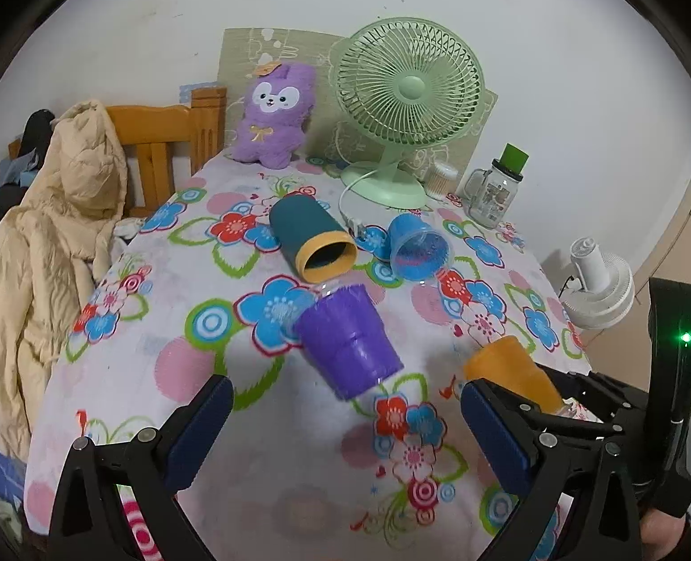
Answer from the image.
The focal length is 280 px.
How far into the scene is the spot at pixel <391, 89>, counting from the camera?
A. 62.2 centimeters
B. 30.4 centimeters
B
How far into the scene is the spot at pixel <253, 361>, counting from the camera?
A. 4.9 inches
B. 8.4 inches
B
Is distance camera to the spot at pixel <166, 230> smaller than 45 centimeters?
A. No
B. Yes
B
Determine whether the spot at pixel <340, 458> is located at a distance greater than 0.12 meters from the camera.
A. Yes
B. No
A
